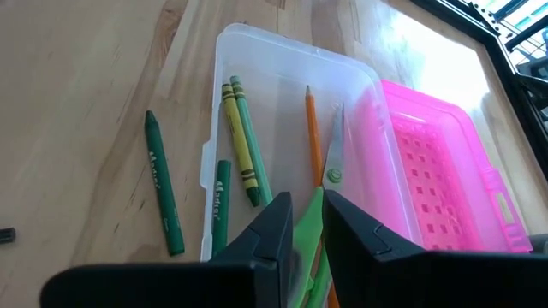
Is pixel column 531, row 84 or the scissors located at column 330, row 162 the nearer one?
The scissors located at column 330, row 162
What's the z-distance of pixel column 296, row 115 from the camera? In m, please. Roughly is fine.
0.23 metres
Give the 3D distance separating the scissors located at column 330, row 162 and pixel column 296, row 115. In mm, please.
47 millimetres
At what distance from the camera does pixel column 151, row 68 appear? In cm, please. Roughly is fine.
19 centimetres
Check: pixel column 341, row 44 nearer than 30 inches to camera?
Yes
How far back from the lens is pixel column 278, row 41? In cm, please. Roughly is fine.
22 centimetres
